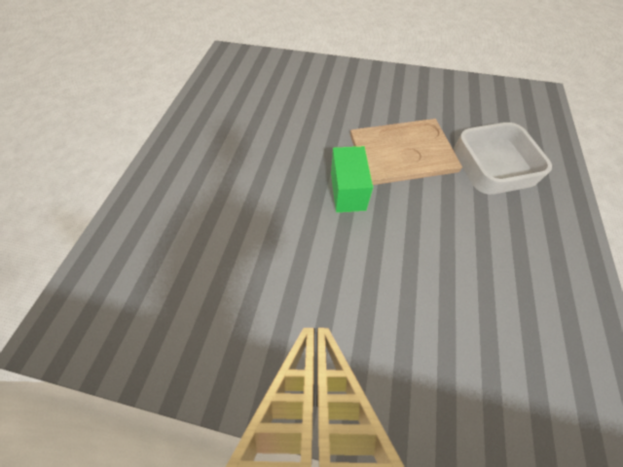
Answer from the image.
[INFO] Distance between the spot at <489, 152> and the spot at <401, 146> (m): 0.167
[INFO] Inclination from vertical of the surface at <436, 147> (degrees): 90
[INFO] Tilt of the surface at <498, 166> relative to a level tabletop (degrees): 0
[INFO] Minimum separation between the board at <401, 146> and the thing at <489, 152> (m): 0.009
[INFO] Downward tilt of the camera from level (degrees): 62
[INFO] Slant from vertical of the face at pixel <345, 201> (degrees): 0
